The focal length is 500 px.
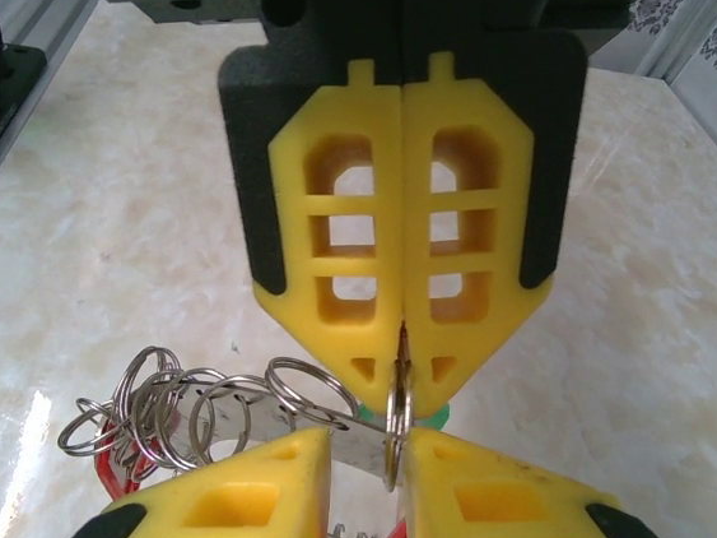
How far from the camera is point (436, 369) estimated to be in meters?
0.095

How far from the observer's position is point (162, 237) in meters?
0.342

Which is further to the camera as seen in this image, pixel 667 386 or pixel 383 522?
pixel 667 386

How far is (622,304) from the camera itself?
385 mm

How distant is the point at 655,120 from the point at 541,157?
632 mm

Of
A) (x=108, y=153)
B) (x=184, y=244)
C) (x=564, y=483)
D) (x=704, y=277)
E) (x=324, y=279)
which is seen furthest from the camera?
(x=704, y=277)

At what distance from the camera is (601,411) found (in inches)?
12.65

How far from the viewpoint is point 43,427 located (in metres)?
0.253

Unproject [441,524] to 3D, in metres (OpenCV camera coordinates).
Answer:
(0.010, 0.031, 0.060)

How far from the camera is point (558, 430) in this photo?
1.007 feet

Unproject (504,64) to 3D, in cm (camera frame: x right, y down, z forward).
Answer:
(2.1, -2.9, 7.0)

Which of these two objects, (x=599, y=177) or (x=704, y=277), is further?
(x=599, y=177)

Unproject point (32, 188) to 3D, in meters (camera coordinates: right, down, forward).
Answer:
(-0.226, -0.056, 0.347)

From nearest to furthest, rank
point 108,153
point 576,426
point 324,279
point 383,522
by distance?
1. point 324,279
2. point 383,522
3. point 576,426
4. point 108,153

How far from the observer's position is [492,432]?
298 mm

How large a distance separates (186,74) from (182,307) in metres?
0.261

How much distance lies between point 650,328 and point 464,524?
378mm

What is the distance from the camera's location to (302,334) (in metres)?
0.090

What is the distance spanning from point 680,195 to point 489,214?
1.710ft

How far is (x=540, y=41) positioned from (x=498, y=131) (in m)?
0.013

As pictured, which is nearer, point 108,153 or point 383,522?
point 383,522

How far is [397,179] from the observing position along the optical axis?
0.077 m

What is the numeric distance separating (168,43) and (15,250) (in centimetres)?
27.6
